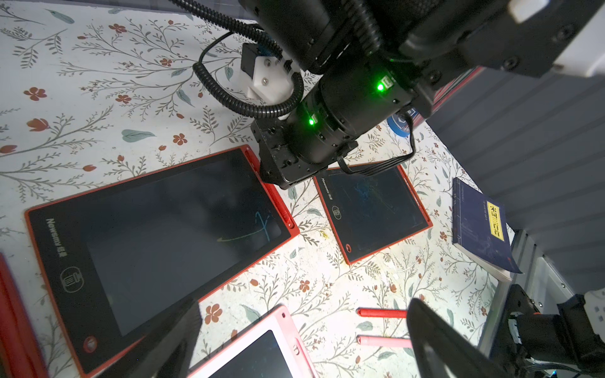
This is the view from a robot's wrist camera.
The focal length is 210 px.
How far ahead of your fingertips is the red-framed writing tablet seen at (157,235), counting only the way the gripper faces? 0.109 m
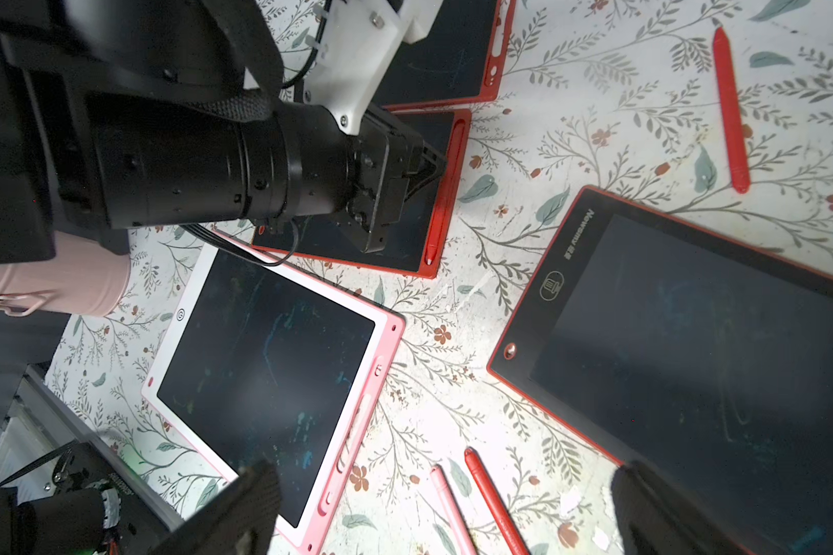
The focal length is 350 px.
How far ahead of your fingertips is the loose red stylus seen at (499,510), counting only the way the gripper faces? 0.076 m
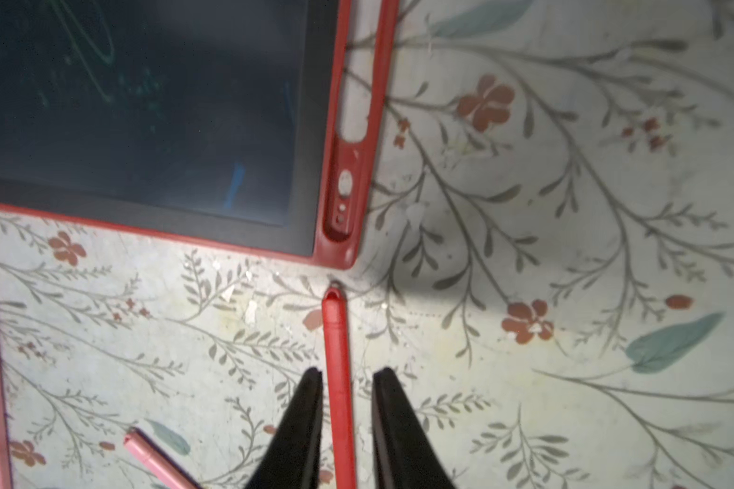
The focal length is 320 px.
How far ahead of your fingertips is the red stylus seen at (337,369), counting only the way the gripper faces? 0.023 m
